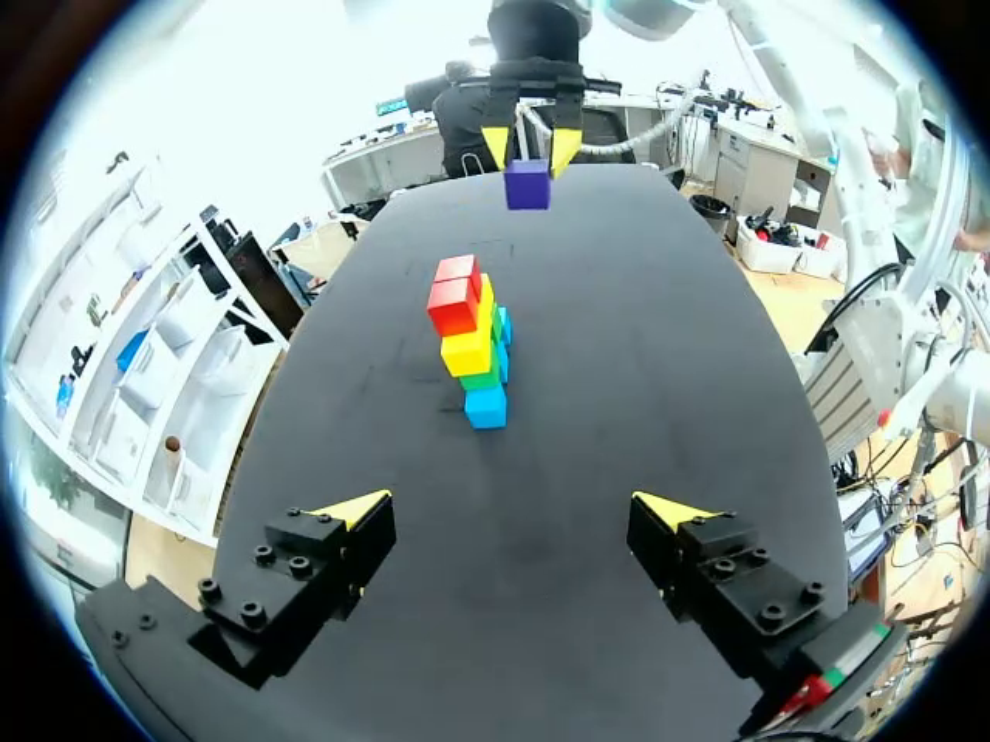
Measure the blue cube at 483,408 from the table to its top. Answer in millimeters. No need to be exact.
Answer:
Approximately 32 millimeters
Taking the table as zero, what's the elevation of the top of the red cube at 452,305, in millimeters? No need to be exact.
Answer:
Approximately 119 millimeters
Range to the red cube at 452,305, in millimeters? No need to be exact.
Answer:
Approximately 218 millimeters
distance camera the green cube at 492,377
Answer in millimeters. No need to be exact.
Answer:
Approximately 264 millimeters
